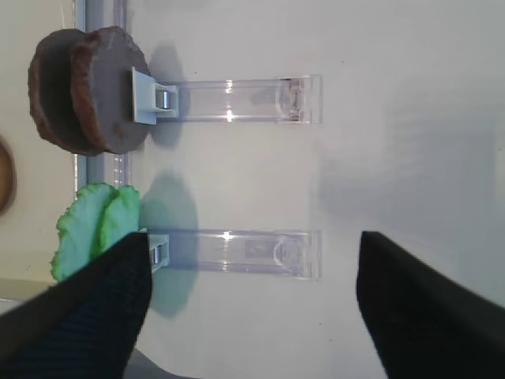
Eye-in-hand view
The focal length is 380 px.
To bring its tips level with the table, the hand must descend 8 in.
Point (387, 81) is 0 in above the table.
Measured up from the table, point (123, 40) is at 2 in.
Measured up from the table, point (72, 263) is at 5 in.
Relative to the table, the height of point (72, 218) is 4 in.
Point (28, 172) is 0 in above the table.
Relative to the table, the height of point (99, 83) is 3 in.
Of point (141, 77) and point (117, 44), point (117, 44) is higher.
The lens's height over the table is 12 in.
